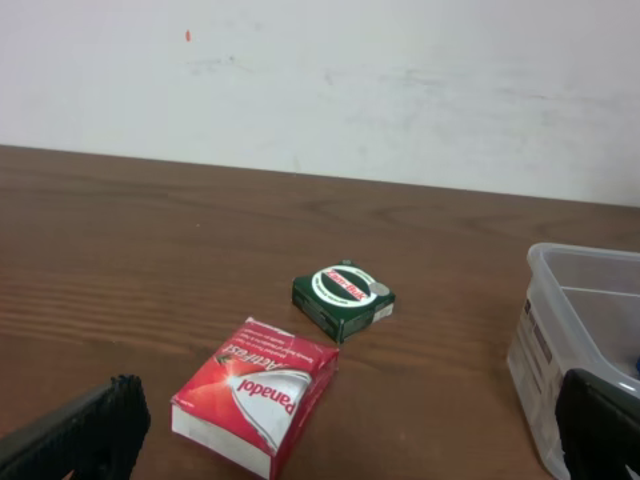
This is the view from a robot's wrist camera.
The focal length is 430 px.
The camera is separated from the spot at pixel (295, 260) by 43.7 cm.
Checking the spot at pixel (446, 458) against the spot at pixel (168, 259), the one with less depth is the spot at pixel (446, 458).
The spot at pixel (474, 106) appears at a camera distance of 55.3 cm.
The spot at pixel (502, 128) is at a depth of 56.6 cm.
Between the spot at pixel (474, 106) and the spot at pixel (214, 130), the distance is 34.9 cm.
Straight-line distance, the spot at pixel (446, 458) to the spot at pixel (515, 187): 45.2 cm.
